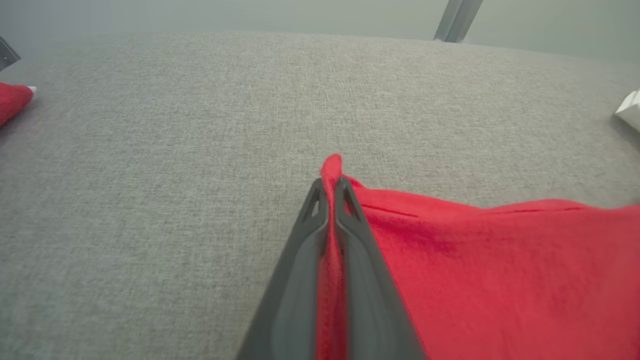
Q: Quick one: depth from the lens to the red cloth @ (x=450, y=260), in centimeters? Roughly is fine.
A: It's about 11 centimeters away.
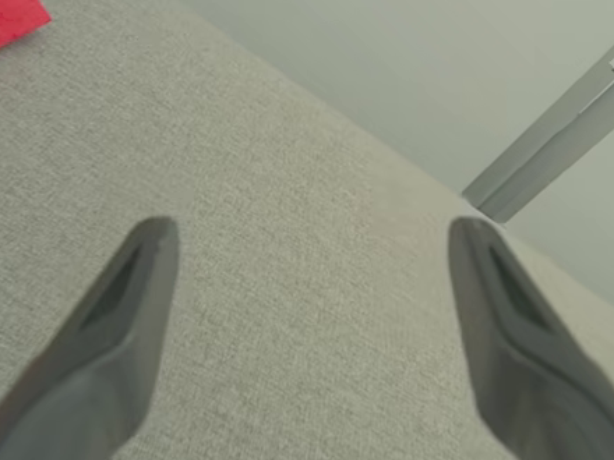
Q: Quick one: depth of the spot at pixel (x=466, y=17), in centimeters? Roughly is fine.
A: It's about 72 centimeters away.
